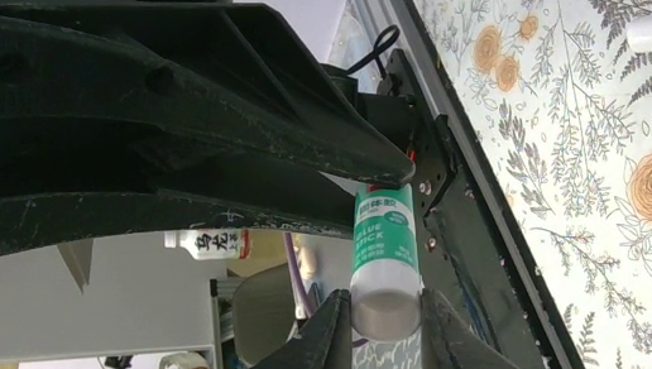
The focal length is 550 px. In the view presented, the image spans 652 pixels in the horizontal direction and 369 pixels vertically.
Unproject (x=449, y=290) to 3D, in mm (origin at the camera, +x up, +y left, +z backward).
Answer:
(-99, -116, -497)

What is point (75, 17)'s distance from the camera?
0.146 m

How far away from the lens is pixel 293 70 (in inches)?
7.57

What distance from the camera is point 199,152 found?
0.188 meters

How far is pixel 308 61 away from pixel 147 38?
0.052 m

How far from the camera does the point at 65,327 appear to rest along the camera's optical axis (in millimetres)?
2275

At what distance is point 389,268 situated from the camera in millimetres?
142

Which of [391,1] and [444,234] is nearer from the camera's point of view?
[444,234]

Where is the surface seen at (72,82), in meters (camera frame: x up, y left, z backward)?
(0.024, 0.060, -0.140)

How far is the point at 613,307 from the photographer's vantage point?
31.5cm

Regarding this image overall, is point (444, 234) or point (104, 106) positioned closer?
point (104, 106)

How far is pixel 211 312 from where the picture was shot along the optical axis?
2.433 metres

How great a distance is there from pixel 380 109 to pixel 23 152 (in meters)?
0.417

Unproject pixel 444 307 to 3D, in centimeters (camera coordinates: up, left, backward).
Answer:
(-2.8, -2.7, -12.1)

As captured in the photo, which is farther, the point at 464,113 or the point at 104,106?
the point at 464,113

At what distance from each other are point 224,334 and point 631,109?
2.278m

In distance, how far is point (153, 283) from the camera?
2.449 meters

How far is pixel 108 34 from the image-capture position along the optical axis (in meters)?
0.153

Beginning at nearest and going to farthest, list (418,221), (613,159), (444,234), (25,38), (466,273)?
1. (25,38)
2. (613,159)
3. (466,273)
4. (444,234)
5. (418,221)

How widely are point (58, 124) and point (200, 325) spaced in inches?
93.04

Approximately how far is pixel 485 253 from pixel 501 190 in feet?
0.181

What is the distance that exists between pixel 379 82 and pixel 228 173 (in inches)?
19.33

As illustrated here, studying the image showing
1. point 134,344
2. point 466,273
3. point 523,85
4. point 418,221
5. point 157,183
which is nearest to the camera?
point 157,183
